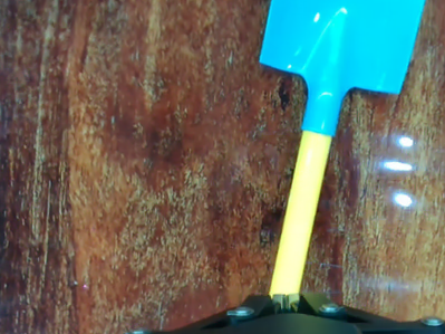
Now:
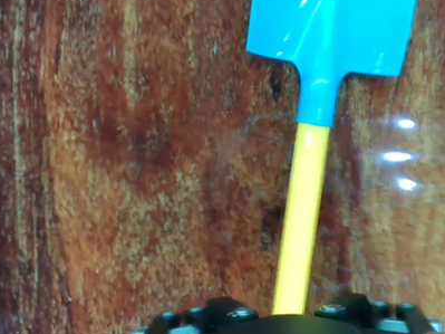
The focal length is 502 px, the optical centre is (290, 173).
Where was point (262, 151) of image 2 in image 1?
[267, 155]
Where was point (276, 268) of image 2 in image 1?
[272, 266]
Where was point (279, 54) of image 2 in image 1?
[289, 67]
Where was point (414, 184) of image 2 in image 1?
[407, 196]
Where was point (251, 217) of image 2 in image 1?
[252, 216]
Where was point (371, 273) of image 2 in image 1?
[362, 275]
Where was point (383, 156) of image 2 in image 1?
[380, 168]
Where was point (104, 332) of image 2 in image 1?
[105, 316]
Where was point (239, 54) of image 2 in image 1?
[252, 64]
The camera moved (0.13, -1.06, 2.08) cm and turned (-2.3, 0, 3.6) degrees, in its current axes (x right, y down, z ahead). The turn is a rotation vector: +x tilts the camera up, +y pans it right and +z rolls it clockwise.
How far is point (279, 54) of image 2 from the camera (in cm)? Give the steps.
Same point in image 1: (289, 67)
Lens distortion: small
With the camera's turn undone = (289, 67) rotated by (2.3, 0, -3.6) degrees = (282, 46)
Shift in y = 46 - 54 = -8 px, too small to triangulate
Depth by eye: about 31.0 cm
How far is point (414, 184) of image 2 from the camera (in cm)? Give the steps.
Same point in image 1: (407, 196)
Lens distortion: small
With the camera's turn undone = (407, 196) rotated by (2.3, 0, -3.6) degrees = (407, 168)
Shift in y = 168 - 184 = -16 px
Pixels from centre = 168 - 173 = -5 px
Depth = (focal length * move down - pixels from centre * move ahead) / shift = (502 * (-1.06) - (-5) * 2.08) / (-16) = (-532.12 - (-10.4)) / (-16) = -521.72 / (-16) = 32.6 cm
